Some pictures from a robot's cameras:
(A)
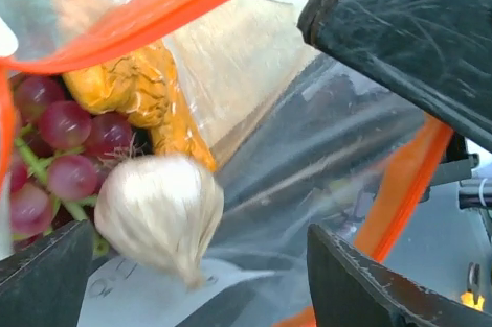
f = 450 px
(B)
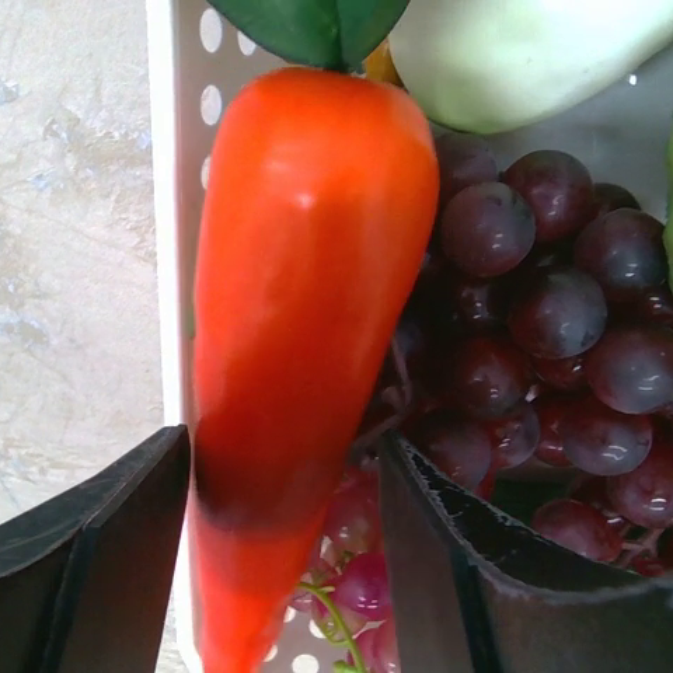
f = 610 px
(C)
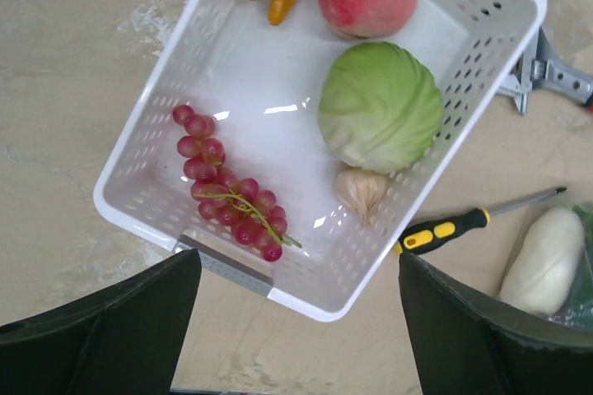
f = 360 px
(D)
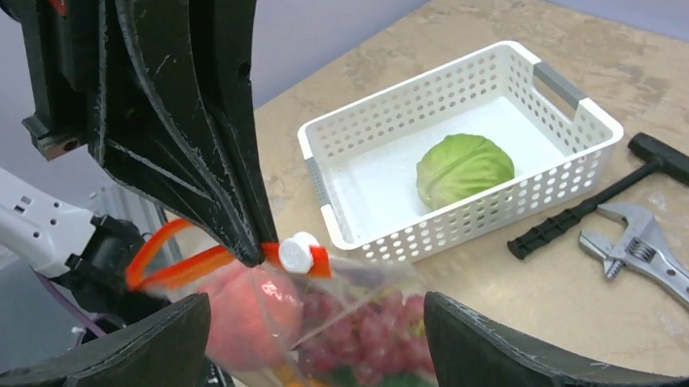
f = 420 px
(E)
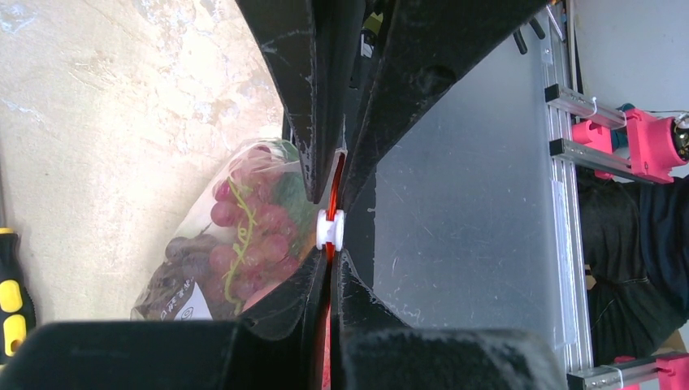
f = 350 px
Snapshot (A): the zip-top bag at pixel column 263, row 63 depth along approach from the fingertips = 26 centimeters
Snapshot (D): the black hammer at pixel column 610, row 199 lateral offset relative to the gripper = right by 31 centimeters
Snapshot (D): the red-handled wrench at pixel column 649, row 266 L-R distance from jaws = right by 30 centimeters
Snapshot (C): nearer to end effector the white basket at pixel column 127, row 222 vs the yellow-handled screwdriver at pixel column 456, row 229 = the white basket
